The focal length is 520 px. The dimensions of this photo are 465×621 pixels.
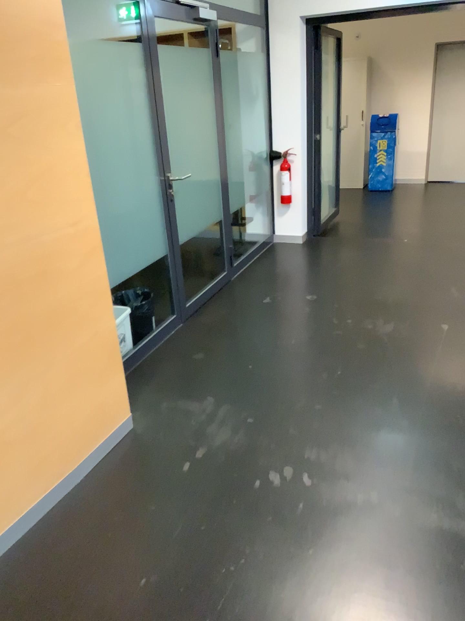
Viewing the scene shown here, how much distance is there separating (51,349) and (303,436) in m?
1.18

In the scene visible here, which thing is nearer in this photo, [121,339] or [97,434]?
[97,434]

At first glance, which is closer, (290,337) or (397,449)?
(397,449)

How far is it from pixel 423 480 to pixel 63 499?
1445 millimetres

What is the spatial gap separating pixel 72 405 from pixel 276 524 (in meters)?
0.93

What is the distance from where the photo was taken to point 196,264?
13.4 ft

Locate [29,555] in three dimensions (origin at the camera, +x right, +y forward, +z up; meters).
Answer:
(-0.70, 1.80, -0.87)

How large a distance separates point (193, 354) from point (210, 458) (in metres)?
1.01

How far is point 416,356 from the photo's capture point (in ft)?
9.82

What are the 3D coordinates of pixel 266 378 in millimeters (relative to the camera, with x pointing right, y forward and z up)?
(195, 2887, -416)

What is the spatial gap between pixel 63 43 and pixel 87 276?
2.83ft

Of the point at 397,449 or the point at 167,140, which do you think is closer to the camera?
the point at 397,449

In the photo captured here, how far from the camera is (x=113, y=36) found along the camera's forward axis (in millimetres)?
2693

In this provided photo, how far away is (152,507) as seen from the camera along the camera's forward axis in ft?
6.57

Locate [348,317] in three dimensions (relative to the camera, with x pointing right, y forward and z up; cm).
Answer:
(81, 356, -10)

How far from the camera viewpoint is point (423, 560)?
5.62 feet

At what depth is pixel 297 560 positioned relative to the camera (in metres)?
1.73

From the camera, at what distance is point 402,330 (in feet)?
10.9

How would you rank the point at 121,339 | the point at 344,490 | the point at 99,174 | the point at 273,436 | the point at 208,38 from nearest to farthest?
the point at 344,490 → the point at 273,436 → the point at 99,174 → the point at 121,339 → the point at 208,38

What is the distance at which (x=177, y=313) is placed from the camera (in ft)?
11.6

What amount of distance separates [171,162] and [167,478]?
6.64 feet

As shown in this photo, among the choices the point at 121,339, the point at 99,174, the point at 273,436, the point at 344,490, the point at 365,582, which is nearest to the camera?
the point at 365,582

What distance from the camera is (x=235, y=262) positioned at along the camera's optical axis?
4594mm
